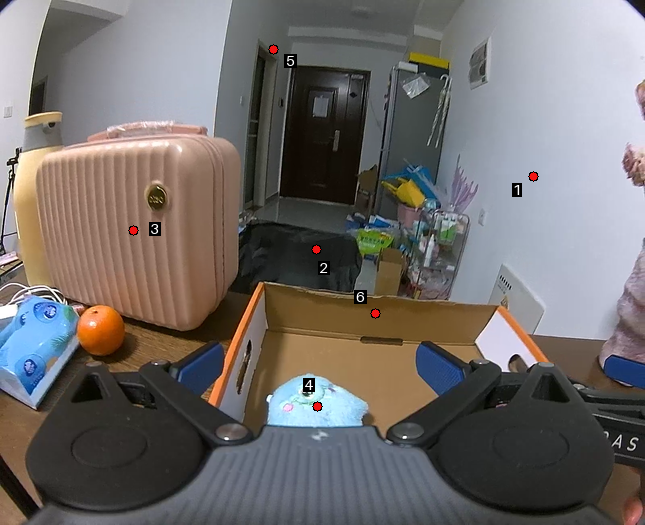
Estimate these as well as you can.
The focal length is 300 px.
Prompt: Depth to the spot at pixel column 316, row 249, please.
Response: 1.126 meters

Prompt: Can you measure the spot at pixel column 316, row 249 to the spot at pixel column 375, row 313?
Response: 0.766 meters

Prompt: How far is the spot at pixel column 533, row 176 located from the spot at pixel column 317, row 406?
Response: 1.310 meters

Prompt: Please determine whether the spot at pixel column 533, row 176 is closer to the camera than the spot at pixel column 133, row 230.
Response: no

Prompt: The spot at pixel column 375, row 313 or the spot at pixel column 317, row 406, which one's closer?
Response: the spot at pixel column 317, row 406

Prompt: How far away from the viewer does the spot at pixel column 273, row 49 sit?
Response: 3.018 meters

